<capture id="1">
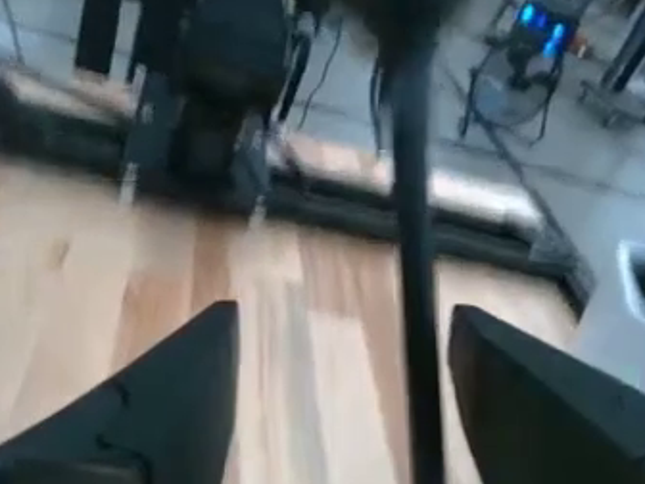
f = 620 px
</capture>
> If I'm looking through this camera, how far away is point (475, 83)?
356.4cm
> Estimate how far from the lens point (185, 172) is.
50.3cm
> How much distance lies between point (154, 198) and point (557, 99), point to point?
410.1cm
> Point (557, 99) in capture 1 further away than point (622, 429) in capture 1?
Yes
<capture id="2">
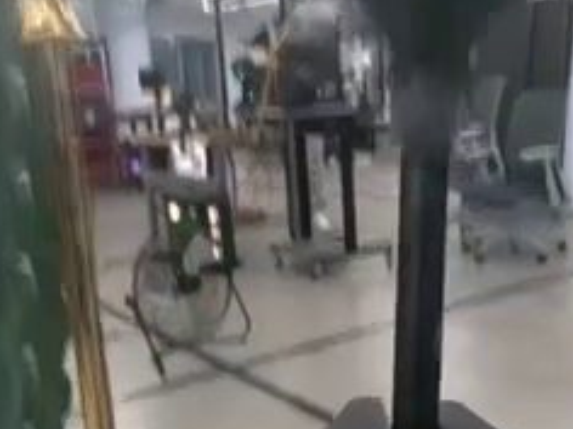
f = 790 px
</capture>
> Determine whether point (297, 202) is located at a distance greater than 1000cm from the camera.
No
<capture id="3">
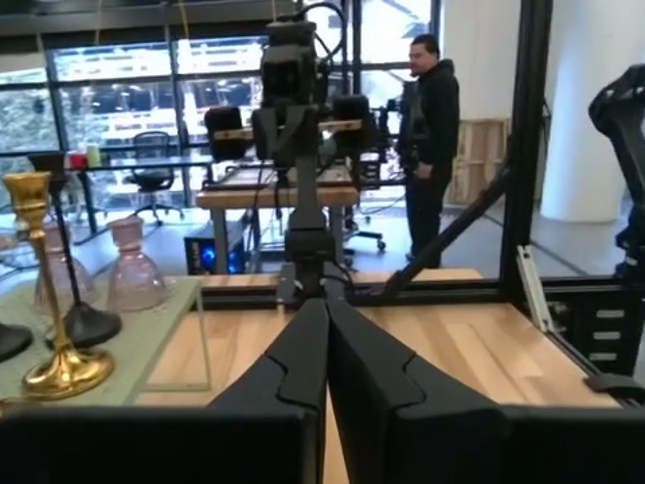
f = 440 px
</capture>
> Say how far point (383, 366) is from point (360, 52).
446.6cm
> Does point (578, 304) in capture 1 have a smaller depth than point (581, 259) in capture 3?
Yes
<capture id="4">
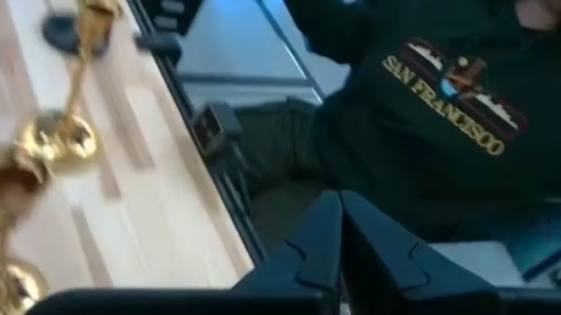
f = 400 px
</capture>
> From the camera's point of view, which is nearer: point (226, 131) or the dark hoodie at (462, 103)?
Point (226, 131)
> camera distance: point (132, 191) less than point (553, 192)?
Yes
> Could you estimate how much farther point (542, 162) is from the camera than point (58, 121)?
13.4cm
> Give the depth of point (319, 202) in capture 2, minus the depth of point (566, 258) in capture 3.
138.1cm
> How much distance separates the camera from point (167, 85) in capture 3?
434.9cm
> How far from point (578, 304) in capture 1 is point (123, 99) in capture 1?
47.0cm
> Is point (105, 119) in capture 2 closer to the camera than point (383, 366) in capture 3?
No
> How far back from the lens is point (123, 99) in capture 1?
59.2cm
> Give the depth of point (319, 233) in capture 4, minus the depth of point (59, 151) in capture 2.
-21.3cm
